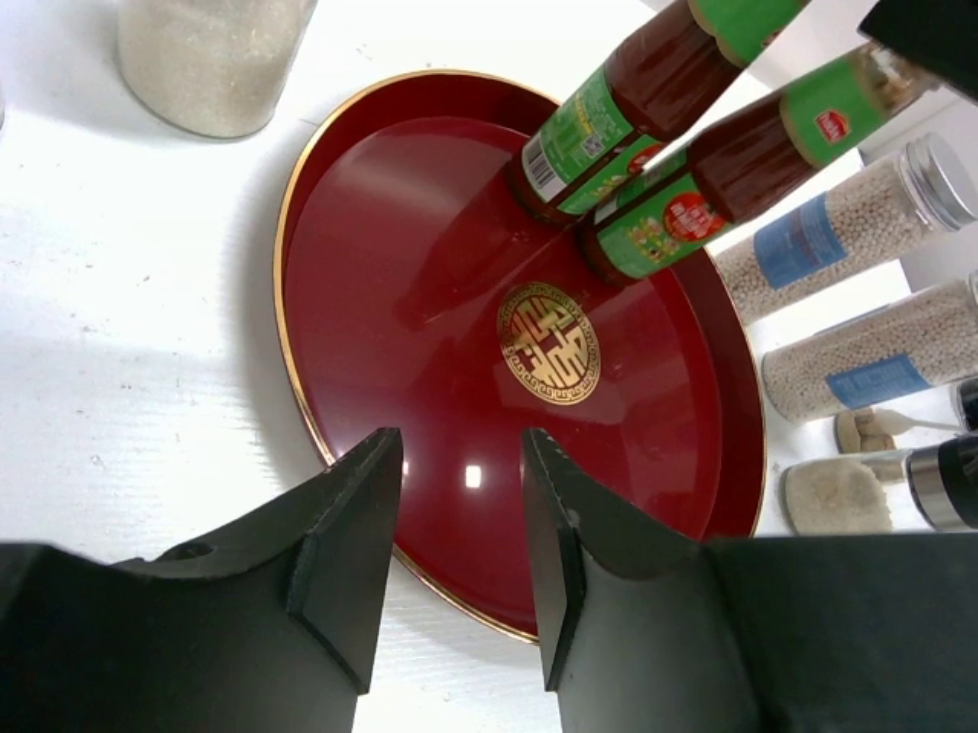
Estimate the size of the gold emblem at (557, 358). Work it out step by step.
Actual size ≈ 6.9 cm
Edges: (512, 290), (584, 398)
Size in the image = √((584 - 512)² + (398 - 290)²) = 130 px
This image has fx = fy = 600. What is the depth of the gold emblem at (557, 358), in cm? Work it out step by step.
Distance = focal length × actual size / size in the image = 600 × 6.9 / 130 = 31.8 cm
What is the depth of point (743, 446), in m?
0.36
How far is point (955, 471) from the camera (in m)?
0.32
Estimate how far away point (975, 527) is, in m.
0.32
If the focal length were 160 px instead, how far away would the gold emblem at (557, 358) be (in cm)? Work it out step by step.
Distance = focal length × actual size / size in the image = 160 × 6.9 / 130 = 8.5 cm
